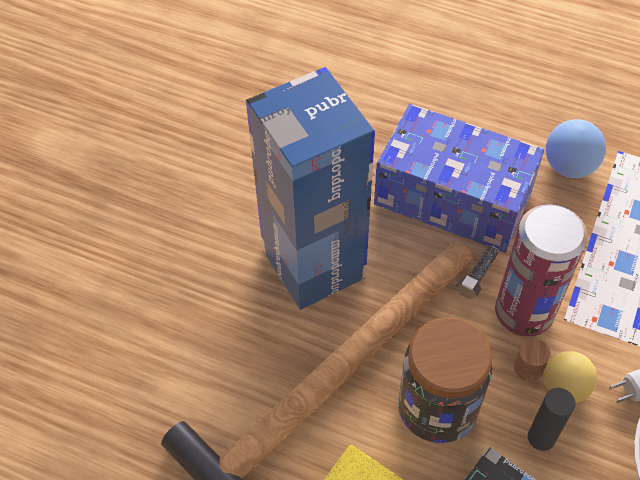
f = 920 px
camera-to-ball at pixel [575, 148] distance	0.865 metres
camera range to point [574, 391]	0.748 metres
the cylinder at pixel [531, 359] depth from viewpoint	0.768 metres
